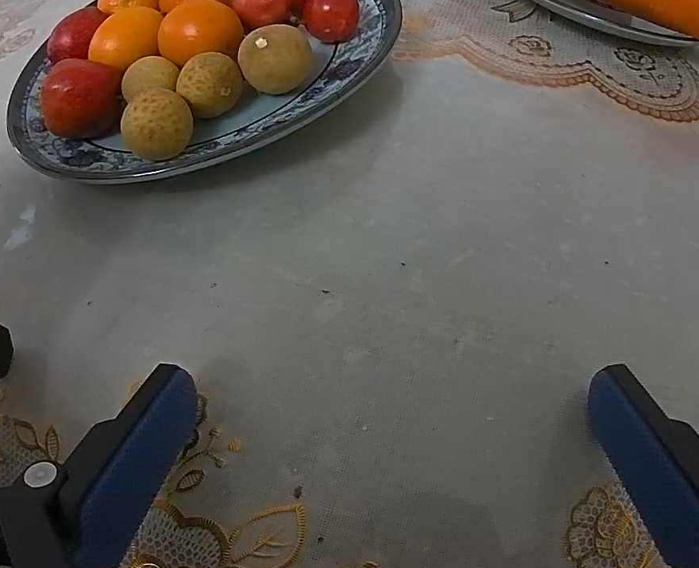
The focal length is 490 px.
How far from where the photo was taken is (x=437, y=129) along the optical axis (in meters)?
0.17

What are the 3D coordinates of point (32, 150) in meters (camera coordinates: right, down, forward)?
(-0.120, -0.046, 0.151)

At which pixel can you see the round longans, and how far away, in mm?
[156,125], 140 mm

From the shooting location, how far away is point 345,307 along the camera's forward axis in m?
0.13

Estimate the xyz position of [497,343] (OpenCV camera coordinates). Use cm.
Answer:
(3.8, 1.6, 12.4)

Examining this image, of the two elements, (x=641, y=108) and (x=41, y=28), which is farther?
(x=41, y=28)

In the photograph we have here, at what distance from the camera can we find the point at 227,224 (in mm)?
149

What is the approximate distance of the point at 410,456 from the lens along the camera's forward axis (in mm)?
111

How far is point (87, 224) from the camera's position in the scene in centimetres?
15.3

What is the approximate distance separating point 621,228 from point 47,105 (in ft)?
0.67

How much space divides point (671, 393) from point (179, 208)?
15.9 cm

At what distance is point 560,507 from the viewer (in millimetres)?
100

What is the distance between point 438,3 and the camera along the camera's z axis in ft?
0.70

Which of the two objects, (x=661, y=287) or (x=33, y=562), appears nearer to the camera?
(x=33, y=562)

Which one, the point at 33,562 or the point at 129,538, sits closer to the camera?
the point at 33,562

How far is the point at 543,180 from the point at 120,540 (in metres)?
0.15

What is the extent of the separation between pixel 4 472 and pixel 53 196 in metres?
0.10

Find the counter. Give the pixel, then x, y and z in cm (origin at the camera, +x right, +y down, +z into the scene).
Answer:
(474,254), at (3.6, -0.8, 13.8)

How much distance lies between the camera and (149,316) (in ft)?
0.44
